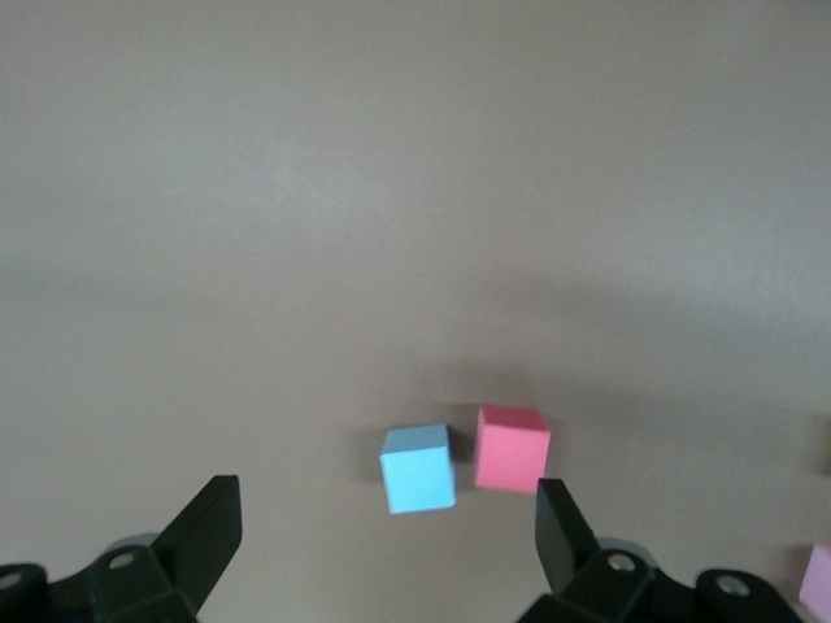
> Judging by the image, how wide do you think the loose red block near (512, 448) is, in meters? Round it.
0.07 m.
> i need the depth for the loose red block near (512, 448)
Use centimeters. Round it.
45 cm.
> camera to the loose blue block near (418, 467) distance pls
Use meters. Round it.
0.46 m.
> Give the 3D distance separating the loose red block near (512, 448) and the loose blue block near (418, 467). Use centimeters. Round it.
9 cm.
